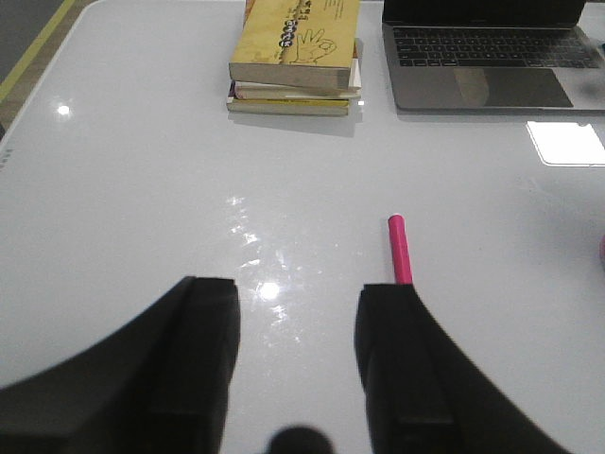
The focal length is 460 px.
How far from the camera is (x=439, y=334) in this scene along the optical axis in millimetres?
95

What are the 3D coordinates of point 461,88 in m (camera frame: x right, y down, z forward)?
(0.207, -0.153, 0.608)

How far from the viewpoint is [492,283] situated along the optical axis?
16.92 inches

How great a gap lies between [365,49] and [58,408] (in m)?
0.69

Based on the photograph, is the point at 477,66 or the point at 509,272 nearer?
the point at 509,272

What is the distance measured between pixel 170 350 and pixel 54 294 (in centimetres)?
38.8

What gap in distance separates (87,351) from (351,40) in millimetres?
551

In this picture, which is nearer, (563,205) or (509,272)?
(509,272)

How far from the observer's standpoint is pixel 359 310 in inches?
4.32

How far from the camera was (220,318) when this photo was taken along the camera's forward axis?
0.10 meters

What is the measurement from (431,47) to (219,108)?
319 mm

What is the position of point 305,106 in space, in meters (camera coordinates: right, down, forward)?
(0.003, -0.124, 0.578)

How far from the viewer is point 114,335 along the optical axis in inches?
3.36

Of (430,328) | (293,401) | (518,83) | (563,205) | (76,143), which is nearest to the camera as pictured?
(430,328)

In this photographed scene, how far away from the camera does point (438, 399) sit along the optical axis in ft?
0.25

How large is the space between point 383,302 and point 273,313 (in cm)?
31.3

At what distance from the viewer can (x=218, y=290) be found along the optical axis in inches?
4.36

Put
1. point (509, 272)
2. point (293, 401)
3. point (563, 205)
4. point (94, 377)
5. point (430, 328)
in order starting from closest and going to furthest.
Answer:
point (94, 377)
point (430, 328)
point (293, 401)
point (509, 272)
point (563, 205)

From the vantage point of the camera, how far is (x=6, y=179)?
509 mm

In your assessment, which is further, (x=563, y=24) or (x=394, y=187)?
(x=563, y=24)

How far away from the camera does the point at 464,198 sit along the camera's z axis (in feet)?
1.63

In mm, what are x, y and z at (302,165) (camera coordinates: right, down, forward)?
(0, -46, 528)

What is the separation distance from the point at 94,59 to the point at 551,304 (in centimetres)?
64.4
